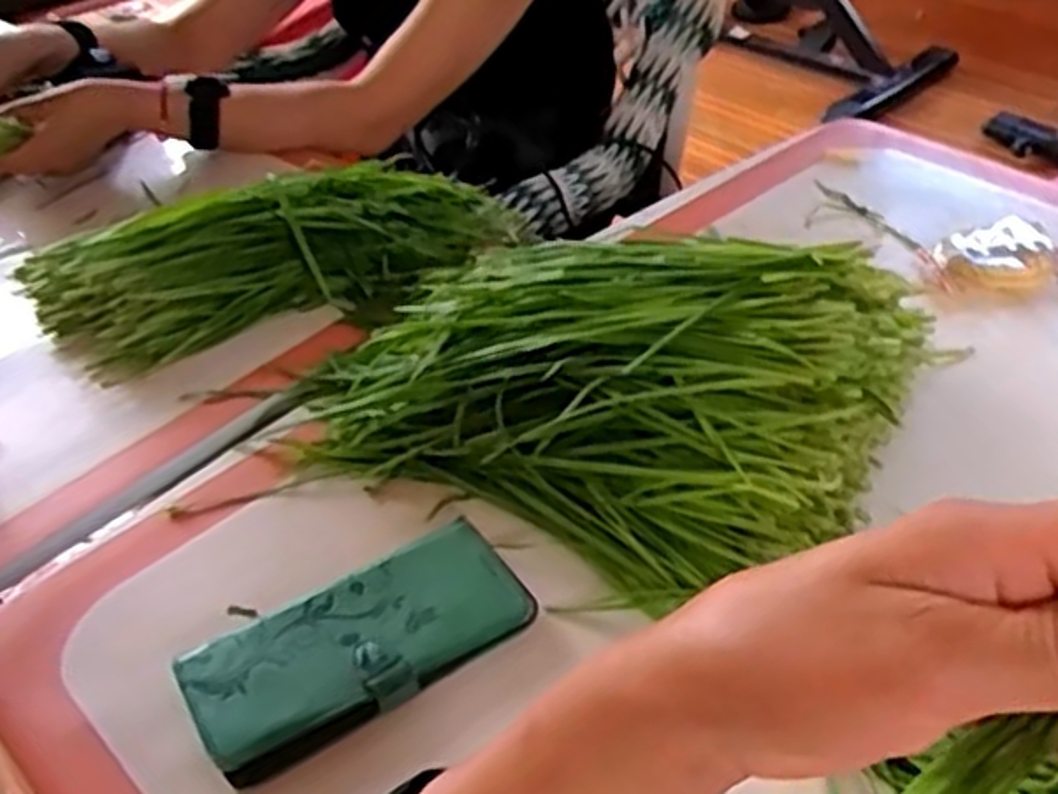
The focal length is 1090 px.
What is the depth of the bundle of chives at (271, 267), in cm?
78.4
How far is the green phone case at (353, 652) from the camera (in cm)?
52.5
